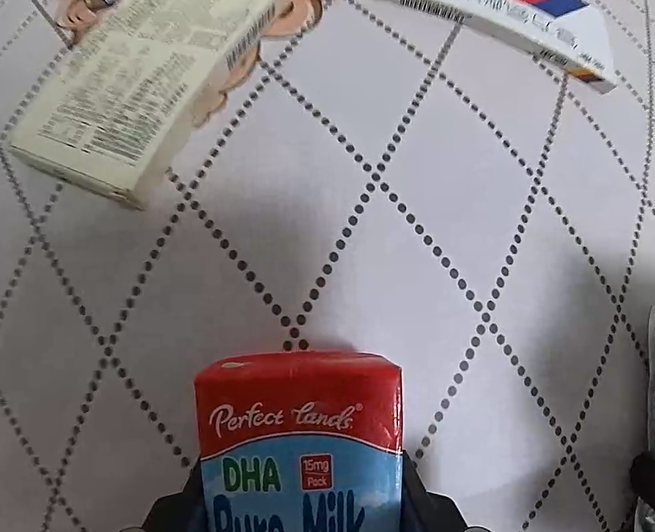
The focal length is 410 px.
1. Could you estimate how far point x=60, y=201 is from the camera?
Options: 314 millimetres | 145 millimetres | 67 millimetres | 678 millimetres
145 millimetres
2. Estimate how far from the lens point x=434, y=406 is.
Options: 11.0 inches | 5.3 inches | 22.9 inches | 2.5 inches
5.3 inches
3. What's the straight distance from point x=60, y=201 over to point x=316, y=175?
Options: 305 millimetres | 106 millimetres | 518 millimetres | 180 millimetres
106 millimetres
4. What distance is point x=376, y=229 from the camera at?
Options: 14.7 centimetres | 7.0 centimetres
14.7 centimetres
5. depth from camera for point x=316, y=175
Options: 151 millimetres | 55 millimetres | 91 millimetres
151 millimetres
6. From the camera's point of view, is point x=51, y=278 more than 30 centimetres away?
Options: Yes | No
No
